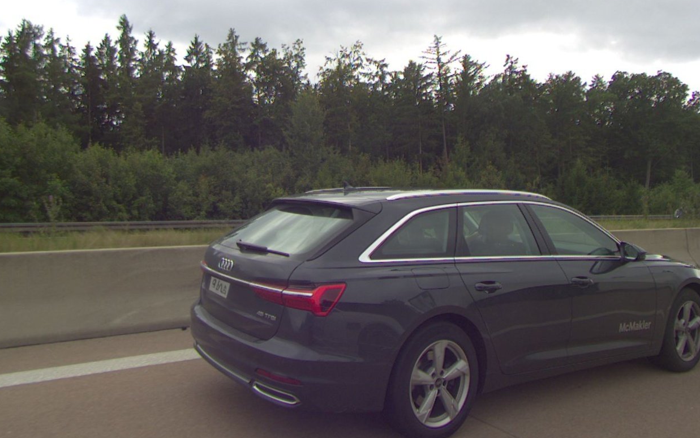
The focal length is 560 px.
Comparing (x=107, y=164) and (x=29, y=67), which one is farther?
(x=29, y=67)

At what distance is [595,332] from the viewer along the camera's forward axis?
20.8 ft

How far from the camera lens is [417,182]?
55.7m

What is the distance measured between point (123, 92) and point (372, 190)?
41.4 m

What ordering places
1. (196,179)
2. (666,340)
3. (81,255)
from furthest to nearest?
1. (196,179)
2. (666,340)
3. (81,255)

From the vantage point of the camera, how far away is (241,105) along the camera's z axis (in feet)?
238

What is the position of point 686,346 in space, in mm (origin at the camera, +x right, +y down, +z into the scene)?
(3205, 1164, 5857)

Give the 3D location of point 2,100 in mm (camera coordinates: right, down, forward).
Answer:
(-44854, -14706, 66816)

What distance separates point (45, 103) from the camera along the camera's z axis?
71.8m

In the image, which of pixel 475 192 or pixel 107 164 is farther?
pixel 475 192

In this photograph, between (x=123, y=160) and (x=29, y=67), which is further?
(x=29, y=67)

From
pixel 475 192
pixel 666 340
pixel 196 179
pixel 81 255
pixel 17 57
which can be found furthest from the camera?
pixel 17 57

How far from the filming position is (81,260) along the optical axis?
3.24m

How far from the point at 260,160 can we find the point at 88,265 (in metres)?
50.4

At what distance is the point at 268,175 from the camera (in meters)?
46.8

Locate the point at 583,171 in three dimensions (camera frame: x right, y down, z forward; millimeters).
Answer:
(30427, -6089, 77338)

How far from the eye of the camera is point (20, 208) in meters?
35.3

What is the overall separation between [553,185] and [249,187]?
4867 centimetres

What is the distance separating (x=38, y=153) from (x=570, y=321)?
3762 cm

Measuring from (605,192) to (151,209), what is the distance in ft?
191

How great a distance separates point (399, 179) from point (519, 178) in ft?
103

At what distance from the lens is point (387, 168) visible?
2091 inches

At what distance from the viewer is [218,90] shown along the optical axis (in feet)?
245
